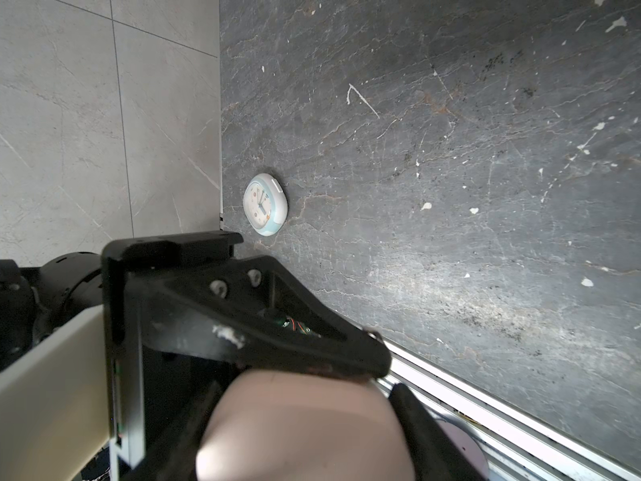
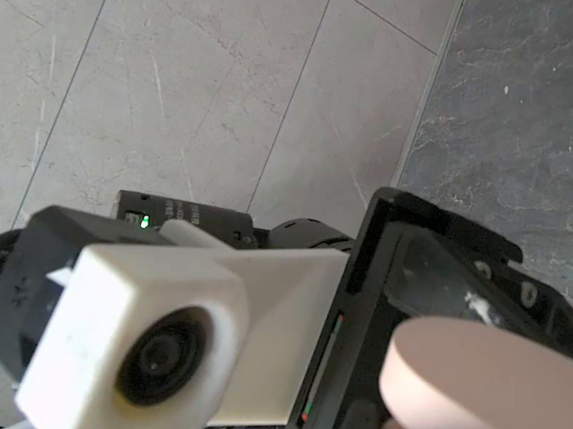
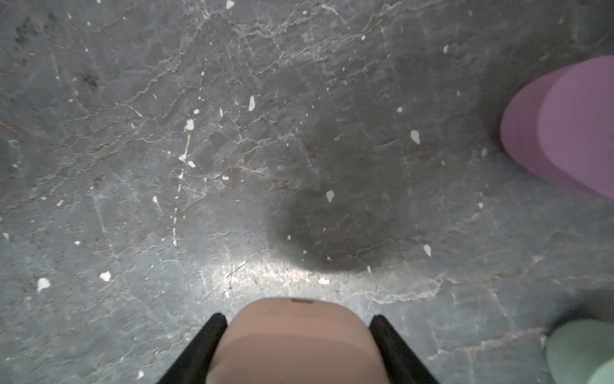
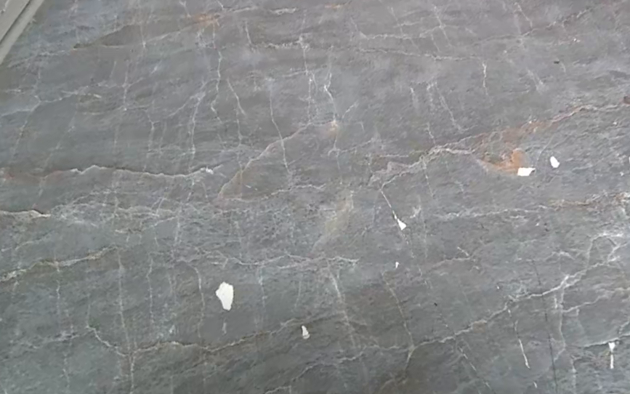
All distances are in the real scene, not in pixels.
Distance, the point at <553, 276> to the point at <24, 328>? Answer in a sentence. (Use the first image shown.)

The Euclidean distance from the point at <553, 276> to the point at <24, 328> measures 40.4 cm.

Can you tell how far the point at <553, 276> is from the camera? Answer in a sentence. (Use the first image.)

By my estimate, the point at <553, 276> is 28.1 cm from the camera.

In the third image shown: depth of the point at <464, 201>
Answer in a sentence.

The distance from the camera to the point at <464, 201> is 12.0 cm.

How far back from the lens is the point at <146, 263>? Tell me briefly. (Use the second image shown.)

The point at <146, 263> is at a depth of 10.4 cm.

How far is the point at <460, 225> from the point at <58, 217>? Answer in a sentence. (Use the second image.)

The point at <460, 225> and the point at <58, 217> are 10.6 cm apart.

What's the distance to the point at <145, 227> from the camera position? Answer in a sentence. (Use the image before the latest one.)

From the lens, the point at <145, 227> is about 13.9 cm away.

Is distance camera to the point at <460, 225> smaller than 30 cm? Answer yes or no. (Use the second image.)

yes

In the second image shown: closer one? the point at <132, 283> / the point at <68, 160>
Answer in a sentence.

The nearer to the camera, of the point at <132, 283> and the point at <68, 160>, is the point at <132, 283>.

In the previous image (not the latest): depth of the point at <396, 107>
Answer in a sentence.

The estimated depth of the point at <396, 107> from the camera is 11.6 cm.

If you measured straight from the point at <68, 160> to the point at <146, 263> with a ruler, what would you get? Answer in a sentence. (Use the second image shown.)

The straight-line distance between the point at <68, 160> and the point at <146, 263> is 58.9 cm.

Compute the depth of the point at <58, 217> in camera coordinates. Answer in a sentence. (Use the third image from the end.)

The camera is separated from the point at <58, 217> by 12.1 cm.

